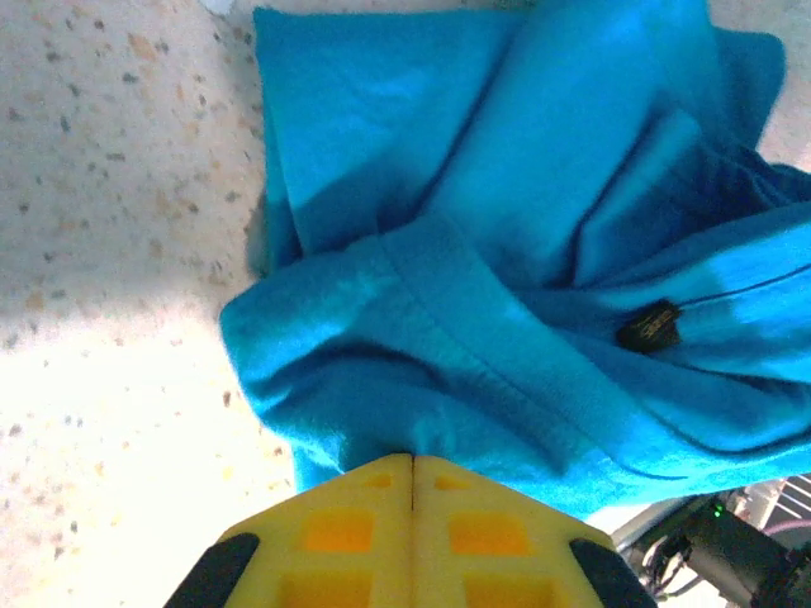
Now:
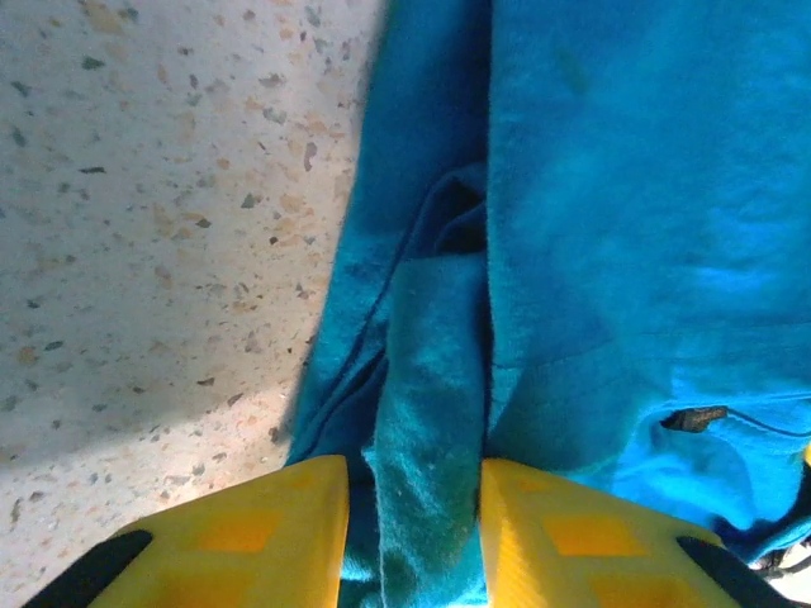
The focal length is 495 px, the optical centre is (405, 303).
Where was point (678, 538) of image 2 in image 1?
on the gripper
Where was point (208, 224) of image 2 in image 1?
[197, 210]
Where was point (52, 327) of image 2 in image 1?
[60, 278]
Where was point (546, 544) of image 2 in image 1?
on the gripper
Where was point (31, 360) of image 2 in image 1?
[37, 304]
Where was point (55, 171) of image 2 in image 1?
[87, 153]
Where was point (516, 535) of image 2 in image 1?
on the gripper
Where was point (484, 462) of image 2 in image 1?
on the gripper
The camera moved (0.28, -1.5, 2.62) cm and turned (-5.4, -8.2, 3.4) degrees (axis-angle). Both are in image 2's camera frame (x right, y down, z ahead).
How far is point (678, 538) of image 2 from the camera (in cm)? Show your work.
In image 1: it moves with the camera, so can't triangulate
Estimated depth ≈ 6.2 cm
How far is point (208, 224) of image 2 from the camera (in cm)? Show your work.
In image 1: (197, 210)
Lens distortion: small
With the camera's turn undone = (197, 210) rotated by (5.4, 8.2, -3.4) degrees = (267, 177)
Disparity in x = 267 - 208 = 59 px
Pixels from centre = 267 - 405 = -138 px
Depth = (focal length * move right - pixels from centre * move ahead) / disparity = (495 * 0.28 - (-138) * 2.62) / 59 = (138.6 - (-361.56)) / 59 = 500.16 / 59 = 8.5 cm
